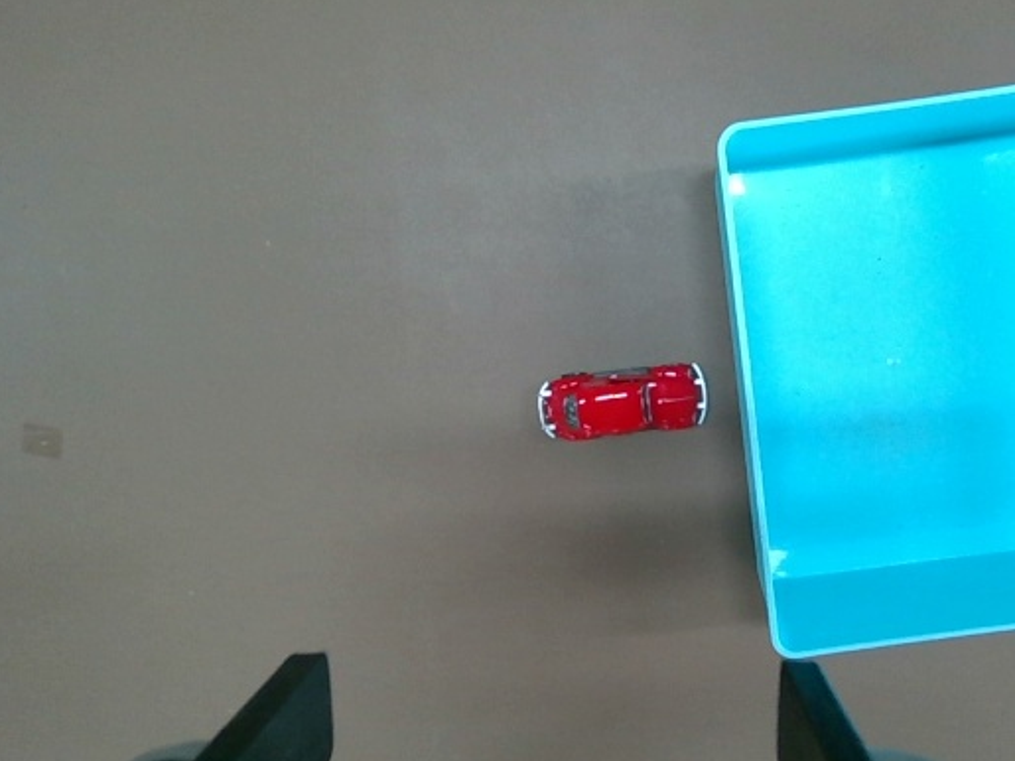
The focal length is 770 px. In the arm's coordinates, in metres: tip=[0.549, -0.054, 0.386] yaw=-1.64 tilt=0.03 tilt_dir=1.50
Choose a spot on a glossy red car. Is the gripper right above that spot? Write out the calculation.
Glossy red car: pixel (582, 407)
Where the gripper would land: (604, 431)
Error right in the image ~ -0.014 m
Error up in the image ~ 0.017 m
Image right, in the arm's axes = (cos(yaw), sin(yaw)) = (cos(-1.64), sin(-1.64)) = (-0.069, -0.998)
Image up, in the arm's axes = (-sin(yaw), cos(yaw)) = (0.998, -0.069)
Move = error right * image right + error up * image up = -0.014 * (-0.069, -0.998) + 0.017 * (0.998, -0.069) = (0.018, 0.013) m
New position = tip + move = (0.549, -0.054) + (0.018, 0.013) = (0.567, -0.041) m
Length of the move = sqrt(0.018**2 + 0.013**2) = 0.022 m
Lined up (within 0.02 m)? 0.022 >= 0.02, so no
